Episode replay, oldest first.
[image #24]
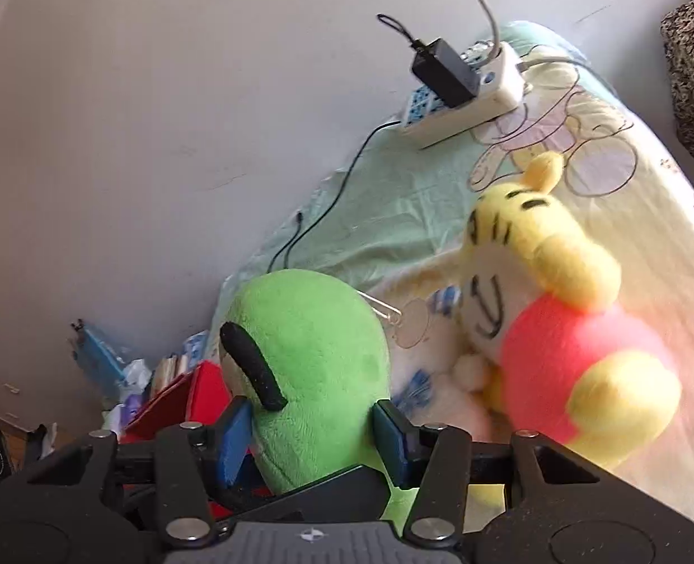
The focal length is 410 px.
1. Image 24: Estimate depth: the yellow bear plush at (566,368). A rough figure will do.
159 millimeters
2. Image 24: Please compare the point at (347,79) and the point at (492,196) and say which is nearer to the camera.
the point at (492,196)
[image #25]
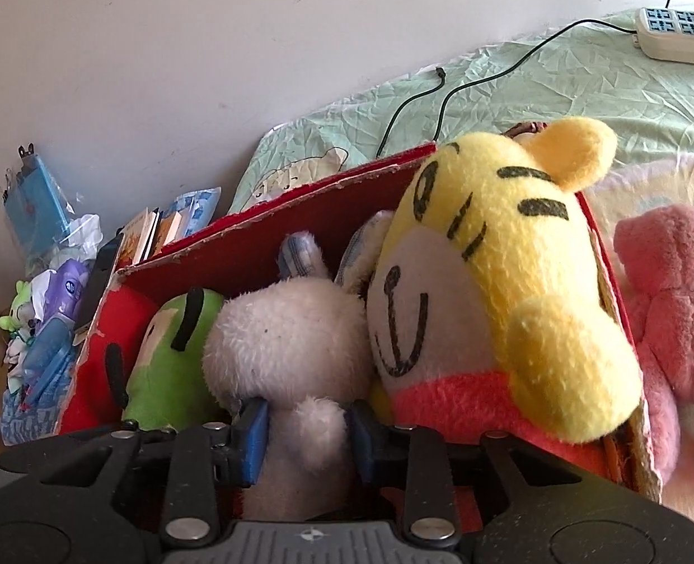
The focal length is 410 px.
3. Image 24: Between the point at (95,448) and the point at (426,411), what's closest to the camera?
the point at (95,448)
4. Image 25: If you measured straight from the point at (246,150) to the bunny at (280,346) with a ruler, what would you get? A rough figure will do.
596 millimeters
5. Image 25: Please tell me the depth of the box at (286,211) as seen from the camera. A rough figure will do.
217 millimeters
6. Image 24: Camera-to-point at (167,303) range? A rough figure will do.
964 millimeters
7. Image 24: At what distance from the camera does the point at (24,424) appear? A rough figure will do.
1926 millimeters
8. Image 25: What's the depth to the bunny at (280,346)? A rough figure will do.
148 millimeters
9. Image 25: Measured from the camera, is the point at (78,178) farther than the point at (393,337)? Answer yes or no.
yes
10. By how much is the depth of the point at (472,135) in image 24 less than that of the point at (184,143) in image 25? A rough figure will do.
232 millimeters
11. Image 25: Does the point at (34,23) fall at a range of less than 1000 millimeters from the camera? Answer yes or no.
yes
